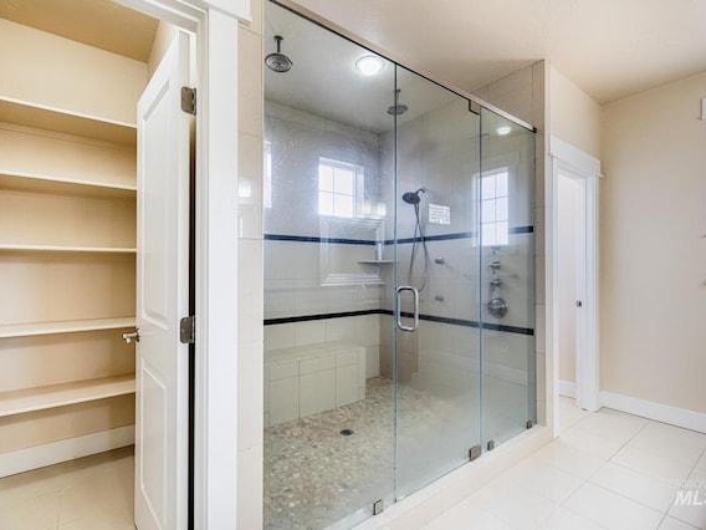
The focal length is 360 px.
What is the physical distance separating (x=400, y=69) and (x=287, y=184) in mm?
901

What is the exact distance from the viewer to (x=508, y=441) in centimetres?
237

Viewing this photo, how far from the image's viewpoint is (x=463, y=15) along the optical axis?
2038 mm

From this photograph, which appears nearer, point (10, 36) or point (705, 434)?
point (10, 36)

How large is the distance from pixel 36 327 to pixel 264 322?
162 cm

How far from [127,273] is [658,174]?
13.4 ft

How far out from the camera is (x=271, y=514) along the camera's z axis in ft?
4.75

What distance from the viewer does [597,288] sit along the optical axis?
10.3ft

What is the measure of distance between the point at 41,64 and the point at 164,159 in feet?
5.36

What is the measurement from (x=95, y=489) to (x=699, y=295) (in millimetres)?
4158

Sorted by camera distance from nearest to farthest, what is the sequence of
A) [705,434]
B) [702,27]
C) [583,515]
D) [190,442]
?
[190,442], [583,515], [702,27], [705,434]

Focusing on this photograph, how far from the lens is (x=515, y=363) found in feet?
8.69

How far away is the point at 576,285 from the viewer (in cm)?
323

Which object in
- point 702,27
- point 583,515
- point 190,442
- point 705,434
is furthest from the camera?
point 705,434

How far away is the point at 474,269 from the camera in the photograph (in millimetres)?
2648

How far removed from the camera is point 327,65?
6.51 feet

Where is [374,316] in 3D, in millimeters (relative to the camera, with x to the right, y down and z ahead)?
(153, 368, 2590)

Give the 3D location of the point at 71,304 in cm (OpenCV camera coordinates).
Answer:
(-180, 25, 231)

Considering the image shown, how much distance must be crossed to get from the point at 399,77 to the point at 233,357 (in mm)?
1773

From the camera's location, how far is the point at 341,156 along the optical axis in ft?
8.34

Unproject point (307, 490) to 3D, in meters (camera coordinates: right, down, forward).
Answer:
(-0.21, 1.06, 1.71)

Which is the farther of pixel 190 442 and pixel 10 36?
pixel 10 36

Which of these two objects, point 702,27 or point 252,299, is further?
point 702,27
